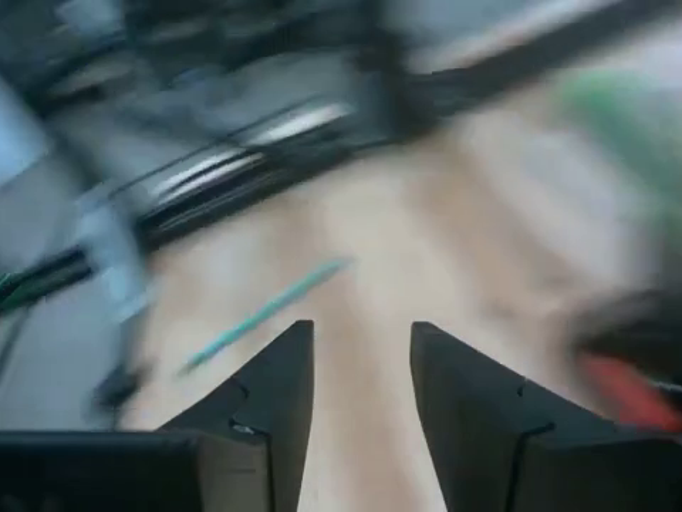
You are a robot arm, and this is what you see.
Q1. I'd like the distance from the camera to the spot at pixel x=232, y=306.
A1. The spot at pixel x=232, y=306 sits about 18.2 inches away.

Q2. For this image, determine the depth of the spot at pixel x=91, y=282.
A2. 23.1 inches from the camera.

Q3. Looking at this photo, is the spot at pixel x=428, y=74 or the spot at pixel x=174, y=324 farther from where the picture was taken?
A3. I'd go with the spot at pixel x=428, y=74.

Q4. closer one? the spot at pixel x=442, y=154 / the spot at pixel x=630, y=276
A4. I'd say the spot at pixel x=630, y=276.

Q5. What depth would a depth sensor at the camera report for the spot at pixel x=361, y=151?
A5. Roughly 22.0 inches from the viewpoint.

Q6. distance the spot at pixel x=232, y=306 and the spot at pixel x=361, y=151
A6. It comes to 9.5 inches.

